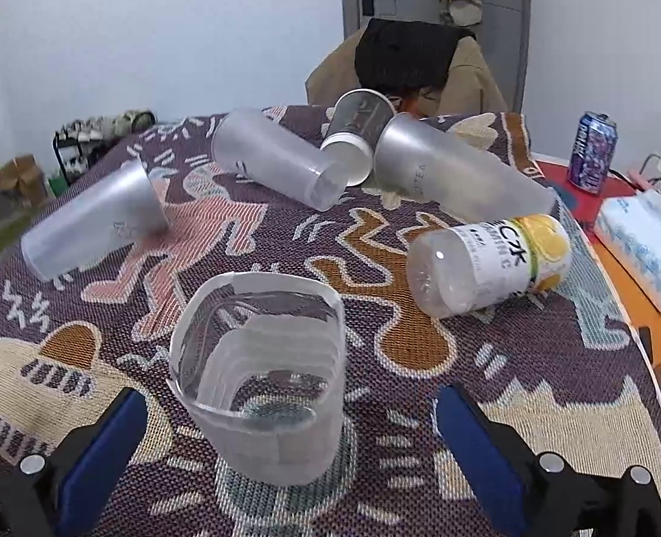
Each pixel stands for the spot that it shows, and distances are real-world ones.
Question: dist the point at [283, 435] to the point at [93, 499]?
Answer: 6.9 cm

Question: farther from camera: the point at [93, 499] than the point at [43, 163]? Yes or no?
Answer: no

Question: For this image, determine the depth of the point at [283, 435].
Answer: 11.6 cm

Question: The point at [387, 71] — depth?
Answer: 91.4 cm

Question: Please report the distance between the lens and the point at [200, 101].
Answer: 169.8 cm

